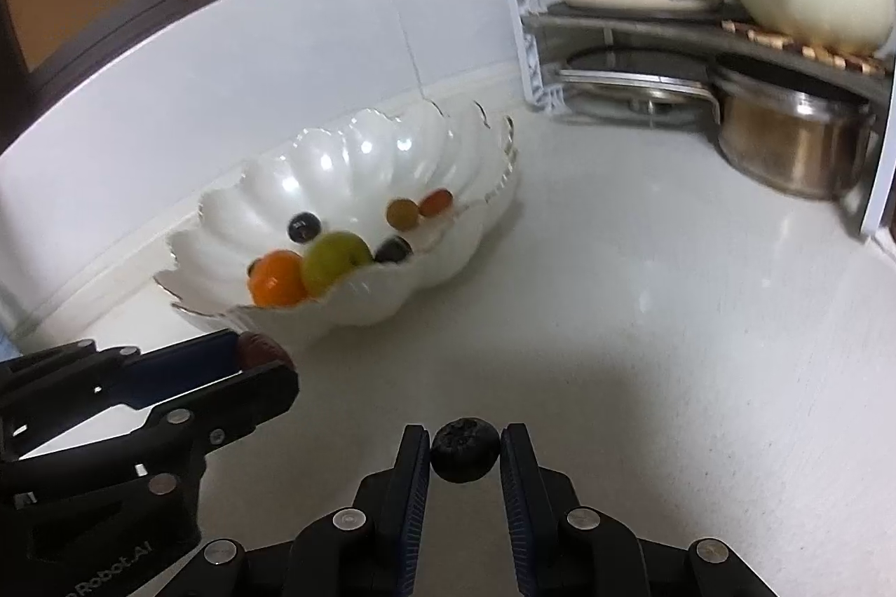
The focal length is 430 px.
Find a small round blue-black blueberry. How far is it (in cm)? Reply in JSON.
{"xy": [465, 449], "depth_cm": 11.9}
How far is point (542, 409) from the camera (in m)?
0.205
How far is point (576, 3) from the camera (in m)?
0.333
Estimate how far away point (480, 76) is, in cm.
47.7
